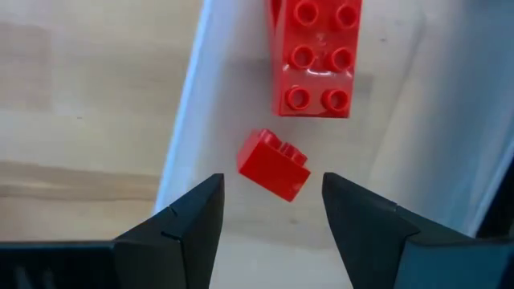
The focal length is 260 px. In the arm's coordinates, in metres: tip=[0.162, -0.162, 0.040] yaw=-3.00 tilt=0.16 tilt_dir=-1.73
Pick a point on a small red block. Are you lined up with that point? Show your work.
Small red block: pixel (274, 164)
Spot straight below the gripper: (275, 170)
Error right in the picture ≈ 0.000 m
Error up in the picture ≈ 0.003 m
Picture right, in the arm's axes = (cos(yaw), sin(yaw)) = (cos(-3.00), sin(-3.00)) = (-0.990, -0.141)
Picture up, in the arm's axes = (-sin(yaw), cos(yaw)) = (0.141, -0.990)
Move = error right × picture right + error up × picture up = 0.000 × (-0.990, -0.141) + 0.003 × (0.141, -0.990) = (0.000, -0.003) m
Target = tip + move = (0.162, -0.162) + (0.000, -0.003) = (0.162, -0.165) m
Distance to move = √(0.000² + (-0.003)²) = 0.003 m
Lined up (within 0.02 m)? 0.003 < 0.02, so yes
